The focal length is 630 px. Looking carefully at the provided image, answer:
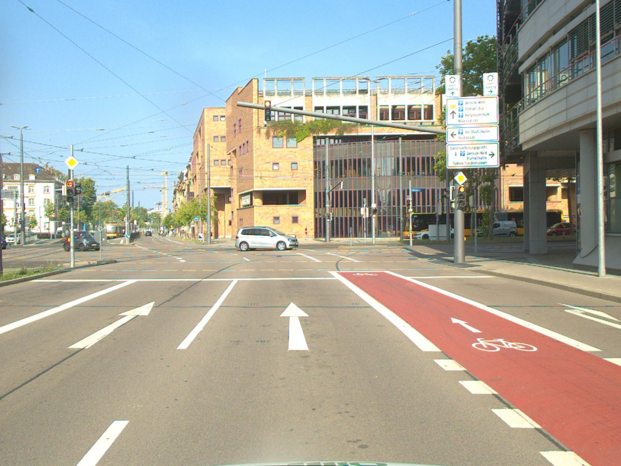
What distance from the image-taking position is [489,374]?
263 inches

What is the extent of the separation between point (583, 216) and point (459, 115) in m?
8.44

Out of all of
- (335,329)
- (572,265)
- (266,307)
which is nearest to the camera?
(335,329)

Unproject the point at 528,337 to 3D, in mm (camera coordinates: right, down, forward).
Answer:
(3035, 1390, 8791)

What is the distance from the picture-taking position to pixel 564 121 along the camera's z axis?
20442 mm

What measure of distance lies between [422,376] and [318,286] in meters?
9.69

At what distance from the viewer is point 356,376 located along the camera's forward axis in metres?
6.57

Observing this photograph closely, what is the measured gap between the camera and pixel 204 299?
1336 centimetres

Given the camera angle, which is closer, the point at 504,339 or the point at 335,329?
the point at 504,339

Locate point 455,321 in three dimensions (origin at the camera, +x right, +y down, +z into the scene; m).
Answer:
(2.35, 1.37, 10.23)

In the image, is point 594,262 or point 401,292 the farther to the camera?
point 594,262

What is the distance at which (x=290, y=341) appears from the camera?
8510mm

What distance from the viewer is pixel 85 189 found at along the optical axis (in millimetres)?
24576

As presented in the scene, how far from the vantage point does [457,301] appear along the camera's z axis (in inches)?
504

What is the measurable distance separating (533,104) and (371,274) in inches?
368

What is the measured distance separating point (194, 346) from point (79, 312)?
420cm

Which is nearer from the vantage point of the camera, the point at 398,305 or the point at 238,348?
the point at 238,348

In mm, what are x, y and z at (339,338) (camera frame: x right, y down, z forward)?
(406, 1400, 8792)

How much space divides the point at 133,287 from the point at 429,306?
7.83 meters

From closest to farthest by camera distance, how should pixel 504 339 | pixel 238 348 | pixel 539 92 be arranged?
pixel 238 348 → pixel 504 339 → pixel 539 92

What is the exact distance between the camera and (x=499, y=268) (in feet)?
70.4

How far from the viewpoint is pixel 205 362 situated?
7.09 metres

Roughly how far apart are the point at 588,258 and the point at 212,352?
625 inches
